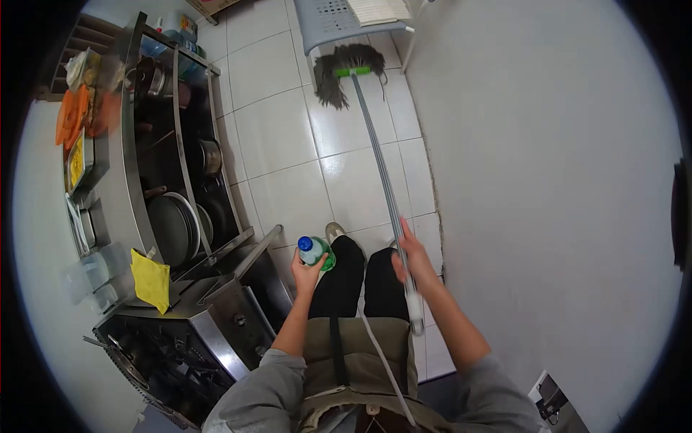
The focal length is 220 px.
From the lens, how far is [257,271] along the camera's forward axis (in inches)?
35.77

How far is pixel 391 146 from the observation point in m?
1.062

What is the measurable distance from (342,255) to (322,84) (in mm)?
825

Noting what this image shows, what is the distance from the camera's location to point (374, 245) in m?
1.137

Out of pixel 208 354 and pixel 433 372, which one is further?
pixel 433 372

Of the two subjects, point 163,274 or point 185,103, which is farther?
point 185,103

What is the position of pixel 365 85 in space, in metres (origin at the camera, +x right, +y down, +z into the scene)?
(0.074, -0.641, 0.968)

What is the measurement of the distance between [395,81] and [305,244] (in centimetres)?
95.2

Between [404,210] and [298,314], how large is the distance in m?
0.818

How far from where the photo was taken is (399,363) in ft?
1.448

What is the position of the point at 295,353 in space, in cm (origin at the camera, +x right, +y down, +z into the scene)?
(-11.5, 28.7, 38.1)

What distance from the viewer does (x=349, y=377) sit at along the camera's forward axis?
0.370m

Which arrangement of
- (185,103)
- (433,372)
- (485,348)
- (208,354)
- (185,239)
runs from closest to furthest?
(485,348)
(208,354)
(185,239)
(185,103)
(433,372)

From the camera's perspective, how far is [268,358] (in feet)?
1.169

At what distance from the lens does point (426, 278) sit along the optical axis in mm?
370

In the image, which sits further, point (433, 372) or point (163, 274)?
point (433, 372)

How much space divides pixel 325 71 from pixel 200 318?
1.119 metres

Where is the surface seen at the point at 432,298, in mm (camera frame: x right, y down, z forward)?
(149, 154, 363)

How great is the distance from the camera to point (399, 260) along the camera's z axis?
0.418 meters

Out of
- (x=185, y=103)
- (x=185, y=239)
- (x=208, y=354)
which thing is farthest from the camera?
(x=185, y=103)

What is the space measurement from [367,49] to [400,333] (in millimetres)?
1234

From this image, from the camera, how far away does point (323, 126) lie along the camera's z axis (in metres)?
1.025

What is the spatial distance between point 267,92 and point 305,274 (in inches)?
37.86
